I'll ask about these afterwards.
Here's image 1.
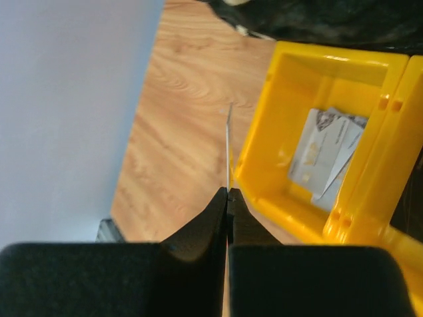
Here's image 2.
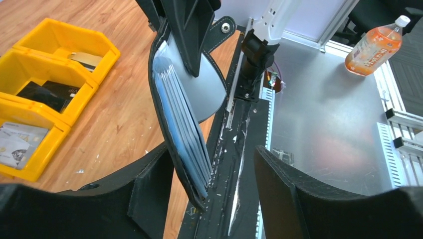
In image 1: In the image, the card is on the right.
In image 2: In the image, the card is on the left.
